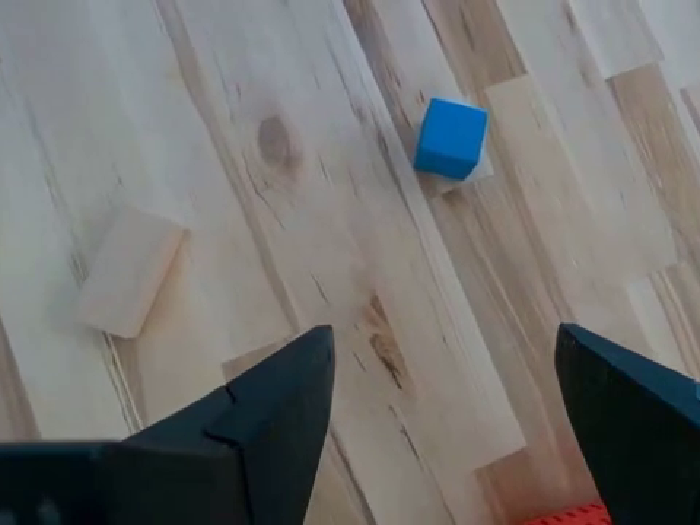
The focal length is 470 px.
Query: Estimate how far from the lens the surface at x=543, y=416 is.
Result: 9.7in
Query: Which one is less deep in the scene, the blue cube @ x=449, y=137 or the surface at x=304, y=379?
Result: the surface at x=304, y=379
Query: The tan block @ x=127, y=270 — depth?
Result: 9.6in
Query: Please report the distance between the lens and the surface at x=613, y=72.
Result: 10.7in
